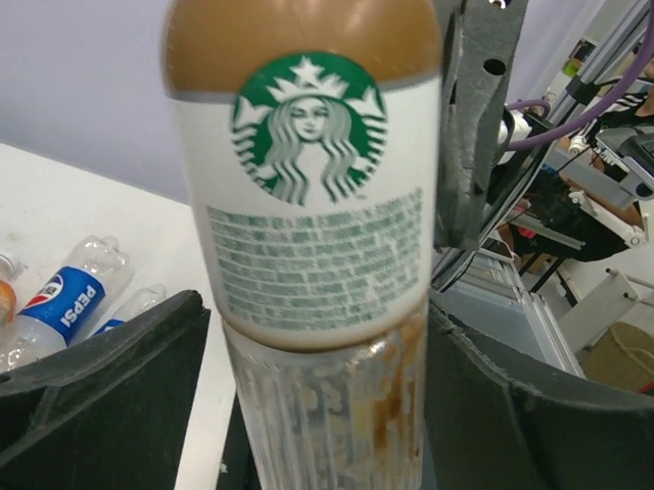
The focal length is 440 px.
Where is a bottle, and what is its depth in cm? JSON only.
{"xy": [91, 278], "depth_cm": 49.0}
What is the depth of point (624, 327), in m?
2.066
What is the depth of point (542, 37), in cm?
66.6
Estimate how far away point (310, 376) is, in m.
0.099
